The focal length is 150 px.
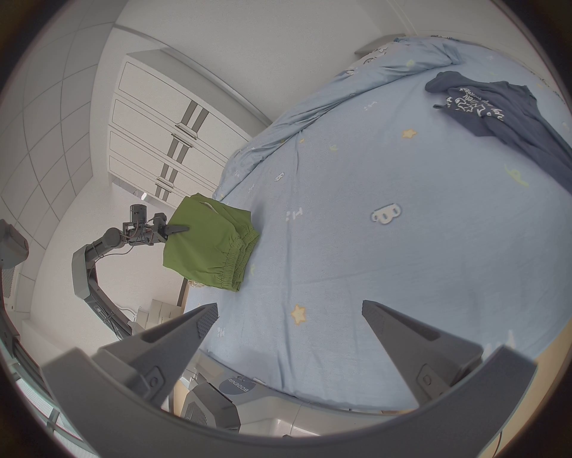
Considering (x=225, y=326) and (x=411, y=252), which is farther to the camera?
(x=225, y=326)

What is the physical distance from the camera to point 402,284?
0.564 ft

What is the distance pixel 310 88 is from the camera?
1.207 m

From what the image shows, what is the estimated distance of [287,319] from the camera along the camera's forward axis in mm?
277

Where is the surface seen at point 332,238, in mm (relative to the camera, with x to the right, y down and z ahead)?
(90, 15, 290)

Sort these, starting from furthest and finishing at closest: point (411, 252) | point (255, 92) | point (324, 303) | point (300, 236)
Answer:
point (255, 92) > point (300, 236) > point (324, 303) > point (411, 252)

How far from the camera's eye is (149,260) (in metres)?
2.383

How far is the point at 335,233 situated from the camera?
0.955 feet

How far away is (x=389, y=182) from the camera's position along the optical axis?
24.8cm

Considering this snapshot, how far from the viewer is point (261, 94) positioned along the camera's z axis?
1267 mm

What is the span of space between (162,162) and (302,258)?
1.901 metres

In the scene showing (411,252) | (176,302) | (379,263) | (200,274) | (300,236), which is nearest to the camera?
(411,252)

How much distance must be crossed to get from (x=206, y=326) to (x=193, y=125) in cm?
158.7

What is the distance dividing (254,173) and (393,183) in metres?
0.753

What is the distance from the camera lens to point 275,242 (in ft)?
1.351

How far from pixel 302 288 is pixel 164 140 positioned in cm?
179.3

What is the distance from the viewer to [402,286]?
0.170 meters

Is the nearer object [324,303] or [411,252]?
[411,252]

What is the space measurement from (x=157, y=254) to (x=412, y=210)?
12.025 ft

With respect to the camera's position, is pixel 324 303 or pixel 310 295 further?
pixel 310 295

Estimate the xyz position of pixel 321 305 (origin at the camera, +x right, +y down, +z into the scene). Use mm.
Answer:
(60, 128, 244)

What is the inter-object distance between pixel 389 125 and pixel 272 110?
1.578 m

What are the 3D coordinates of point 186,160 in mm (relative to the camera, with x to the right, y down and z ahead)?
(-1034, -718, 1362)
